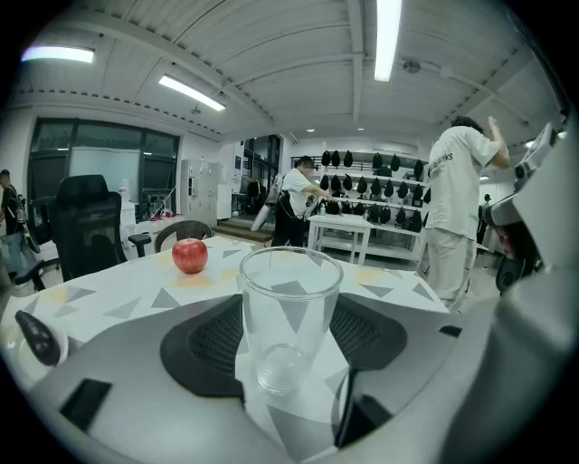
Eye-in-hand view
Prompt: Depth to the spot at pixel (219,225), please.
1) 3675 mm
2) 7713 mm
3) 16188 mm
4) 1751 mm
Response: 1

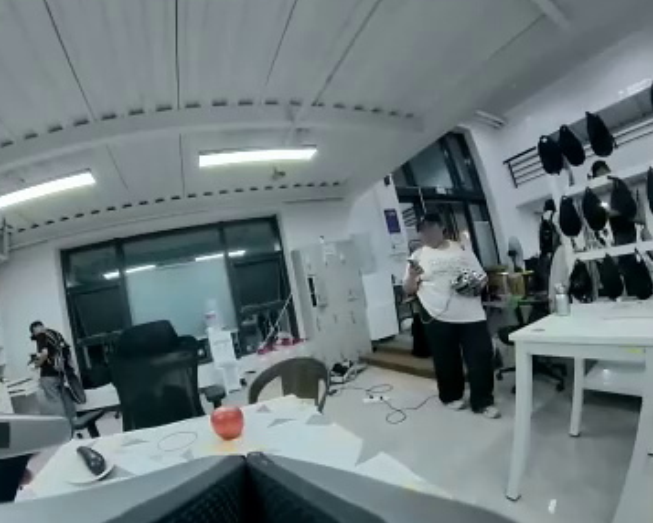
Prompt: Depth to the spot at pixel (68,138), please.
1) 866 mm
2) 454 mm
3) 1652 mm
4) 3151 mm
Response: 3

